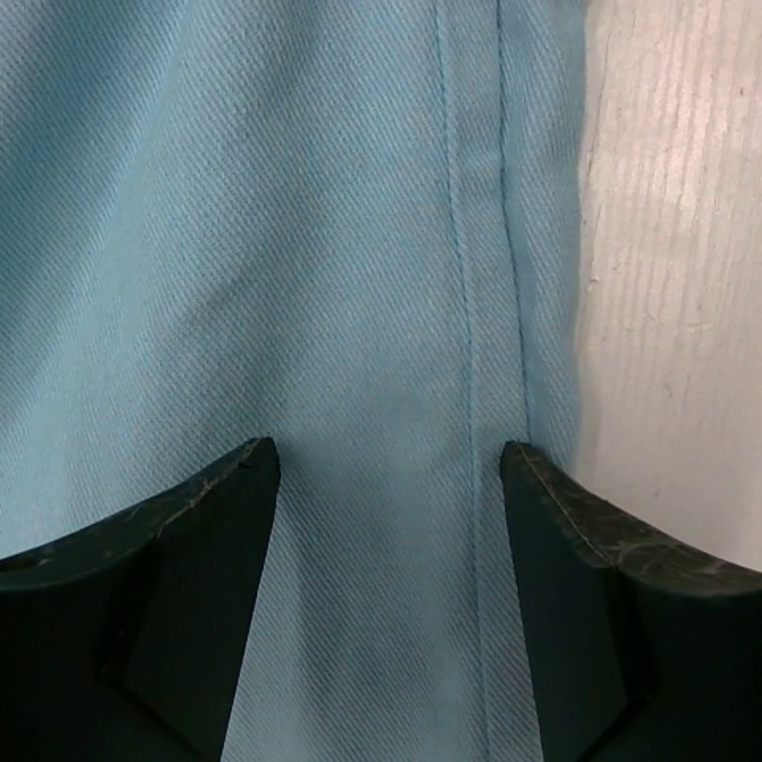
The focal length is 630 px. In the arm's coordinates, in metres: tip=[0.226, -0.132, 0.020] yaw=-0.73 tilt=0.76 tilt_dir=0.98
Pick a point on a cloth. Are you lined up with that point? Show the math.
Cloth: pixel (216, 223)
Going straight down, the gripper lands at: (387, 457)
Error right in the picture ≈ -0.035 m
Error up in the picture ≈ 0.054 m
Picture right, in the arm's axes = (cos(yaw), sin(yaw)) = (cos(-0.73), sin(-0.73)) = (0.745, -0.667)
Picture up, in the arm's axes = (-sin(yaw), cos(yaw)) = (0.667, 0.745)
Move = error right · picture right + error up · picture up = -0.035 · (0.745, -0.667) + 0.054 · (0.667, 0.745) = (0.010, 0.064) m
Target = tip + move = (0.226, -0.132) + (0.010, 0.064) = (0.236, -0.068) m
Distance to move = √(0.010² + 0.064²) = 0.065 m
Lined up (within 0.02 m)? 0.065 ≥ 0.02, so no
